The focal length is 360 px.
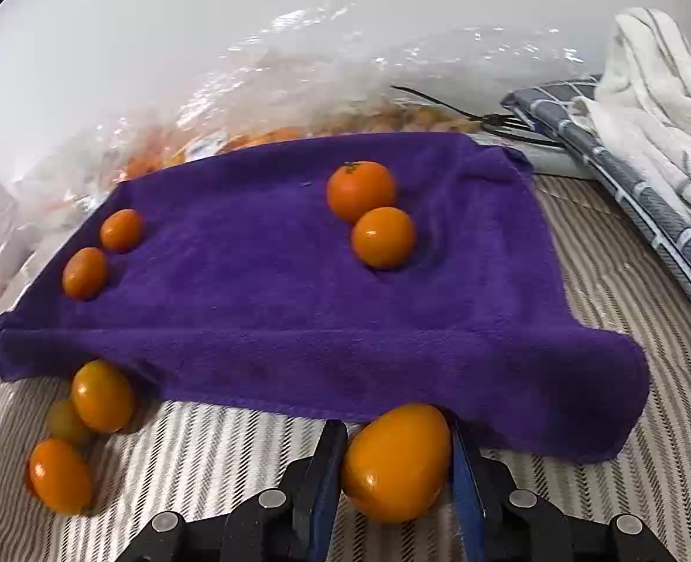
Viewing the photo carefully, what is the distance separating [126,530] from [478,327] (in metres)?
0.161

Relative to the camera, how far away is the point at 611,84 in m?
0.241

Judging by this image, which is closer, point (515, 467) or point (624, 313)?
point (515, 467)

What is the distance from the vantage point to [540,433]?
100 millimetres

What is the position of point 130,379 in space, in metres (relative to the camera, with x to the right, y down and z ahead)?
(-0.104, 0.041, 0.146)

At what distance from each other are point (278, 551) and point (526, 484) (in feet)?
0.281

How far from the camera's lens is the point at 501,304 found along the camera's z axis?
113mm

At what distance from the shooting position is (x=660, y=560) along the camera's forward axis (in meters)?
0.033

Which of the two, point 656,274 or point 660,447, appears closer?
point 660,447

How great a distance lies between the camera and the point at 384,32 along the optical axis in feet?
0.952

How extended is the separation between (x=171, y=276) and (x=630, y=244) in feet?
1.000

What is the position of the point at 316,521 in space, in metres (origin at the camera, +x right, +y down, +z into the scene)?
(-0.008, 0.052, 0.067)

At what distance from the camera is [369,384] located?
0.114m

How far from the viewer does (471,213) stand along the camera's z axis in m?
0.166

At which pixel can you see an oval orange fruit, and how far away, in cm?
(396, 460), 8.9 cm

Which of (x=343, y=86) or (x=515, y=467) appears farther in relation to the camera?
(x=343, y=86)

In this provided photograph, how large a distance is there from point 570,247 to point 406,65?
207 mm

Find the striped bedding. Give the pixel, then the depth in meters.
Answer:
(683,496), 0.070 meters

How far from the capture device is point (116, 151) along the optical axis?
1.175ft
